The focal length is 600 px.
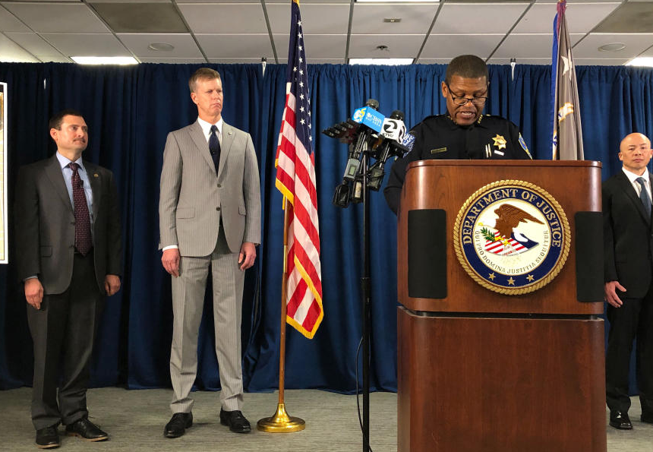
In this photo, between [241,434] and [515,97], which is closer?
[241,434]

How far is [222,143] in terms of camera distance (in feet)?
11.4

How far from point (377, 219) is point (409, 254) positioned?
11.1 feet

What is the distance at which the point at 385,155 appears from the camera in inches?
82.2

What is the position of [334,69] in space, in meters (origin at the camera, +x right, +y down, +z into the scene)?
(0.07, -1.31, 5.05)

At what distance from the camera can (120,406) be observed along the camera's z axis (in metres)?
4.00

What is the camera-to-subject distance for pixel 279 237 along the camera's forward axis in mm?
4841

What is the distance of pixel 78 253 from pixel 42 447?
3.24 ft

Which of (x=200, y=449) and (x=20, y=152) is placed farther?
(x=20, y=152)

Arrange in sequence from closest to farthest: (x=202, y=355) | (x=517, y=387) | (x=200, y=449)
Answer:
(x=517, y=387) → (x=200, y=449) → (x=202, y=355)

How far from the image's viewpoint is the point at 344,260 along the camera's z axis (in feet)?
15.9

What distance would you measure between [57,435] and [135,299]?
1797 millimetres

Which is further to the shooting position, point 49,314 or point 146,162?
point 146,162

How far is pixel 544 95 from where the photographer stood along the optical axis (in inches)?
200

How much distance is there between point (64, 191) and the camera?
3216 mm

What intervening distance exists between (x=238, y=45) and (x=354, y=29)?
0.95 metres

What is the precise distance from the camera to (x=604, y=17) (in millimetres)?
4169

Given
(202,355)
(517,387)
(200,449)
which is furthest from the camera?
(202,355)

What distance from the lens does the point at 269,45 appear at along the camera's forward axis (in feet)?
15.4

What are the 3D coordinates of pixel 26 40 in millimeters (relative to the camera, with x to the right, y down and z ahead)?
(-2335, -1440, 4628)

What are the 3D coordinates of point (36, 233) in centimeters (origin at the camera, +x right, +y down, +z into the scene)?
(-150, 4, 309)

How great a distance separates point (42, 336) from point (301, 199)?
157cm

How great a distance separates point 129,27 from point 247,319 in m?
2.39
